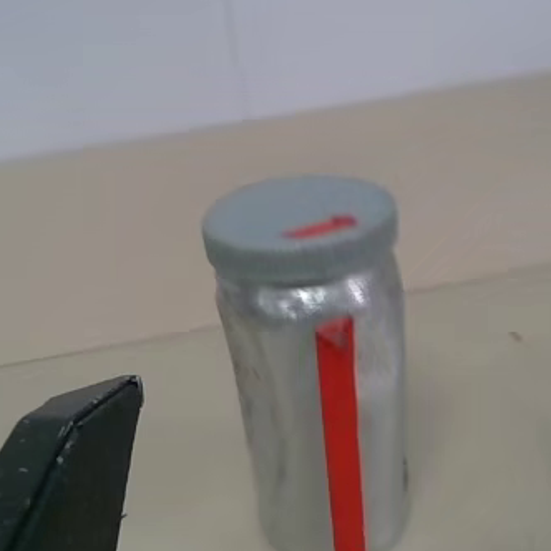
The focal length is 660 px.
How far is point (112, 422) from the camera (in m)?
0.09
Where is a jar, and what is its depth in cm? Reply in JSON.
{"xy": [319, 410], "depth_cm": 17.7}
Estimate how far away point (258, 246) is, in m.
0.16
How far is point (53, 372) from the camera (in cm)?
30.9
